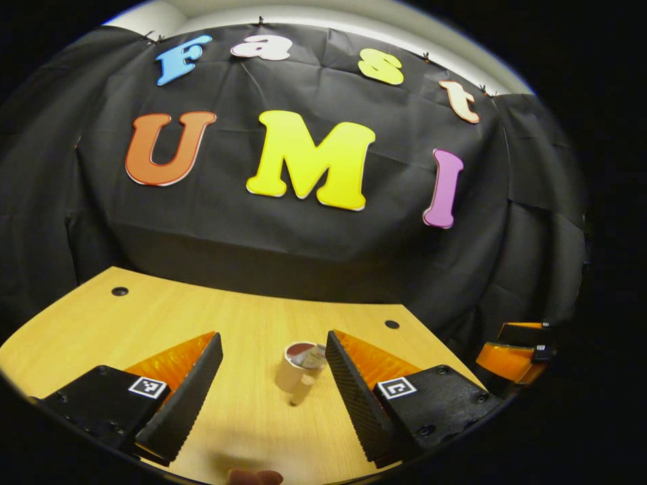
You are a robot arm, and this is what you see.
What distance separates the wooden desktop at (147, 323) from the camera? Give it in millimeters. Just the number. 318
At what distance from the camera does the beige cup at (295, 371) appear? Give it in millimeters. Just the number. 271
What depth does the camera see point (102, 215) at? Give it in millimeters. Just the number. 413
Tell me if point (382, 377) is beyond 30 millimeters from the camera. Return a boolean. true
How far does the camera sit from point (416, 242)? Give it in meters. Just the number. 0.697
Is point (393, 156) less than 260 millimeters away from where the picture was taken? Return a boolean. false
